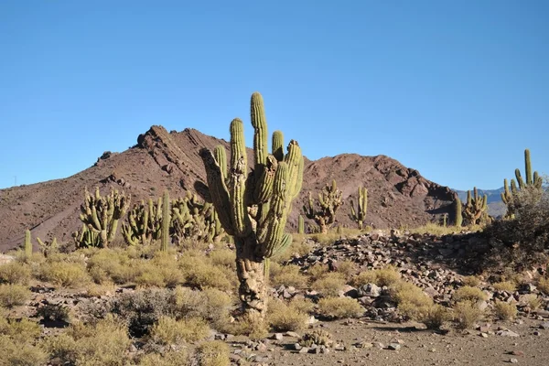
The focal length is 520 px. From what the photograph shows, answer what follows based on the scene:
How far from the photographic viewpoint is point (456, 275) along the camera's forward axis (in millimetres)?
15789

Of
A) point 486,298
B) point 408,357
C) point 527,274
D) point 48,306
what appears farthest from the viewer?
point 527,274

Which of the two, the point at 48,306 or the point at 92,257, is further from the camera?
the point at 92,257

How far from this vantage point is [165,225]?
74.7 feet

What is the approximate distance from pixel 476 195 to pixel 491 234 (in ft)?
66.3

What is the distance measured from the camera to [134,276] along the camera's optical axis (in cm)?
1529

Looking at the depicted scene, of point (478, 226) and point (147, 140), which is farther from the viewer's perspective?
point (147, 140)

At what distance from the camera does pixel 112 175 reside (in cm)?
5938

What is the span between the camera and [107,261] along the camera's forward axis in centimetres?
1630

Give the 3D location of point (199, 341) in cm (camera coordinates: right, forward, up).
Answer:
(-130, 905, -277)

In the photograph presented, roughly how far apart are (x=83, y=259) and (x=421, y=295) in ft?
40.5

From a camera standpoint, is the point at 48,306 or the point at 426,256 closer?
the point at 48,306

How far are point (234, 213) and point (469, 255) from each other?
10066 millimetres

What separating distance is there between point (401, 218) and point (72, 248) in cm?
5143

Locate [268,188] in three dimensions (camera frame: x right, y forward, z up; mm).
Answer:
(-115, 10055, -115)

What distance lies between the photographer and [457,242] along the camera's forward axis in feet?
59.6

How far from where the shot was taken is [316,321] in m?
11.1

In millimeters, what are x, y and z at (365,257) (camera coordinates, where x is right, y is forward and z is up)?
(2976, 16938, -2437)

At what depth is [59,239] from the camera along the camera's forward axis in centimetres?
4900

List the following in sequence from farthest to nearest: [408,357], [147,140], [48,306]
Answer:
[147,140], [48,306], [408,357]

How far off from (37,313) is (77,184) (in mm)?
53693

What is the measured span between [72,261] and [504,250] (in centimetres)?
1448

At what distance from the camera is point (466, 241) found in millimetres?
18234
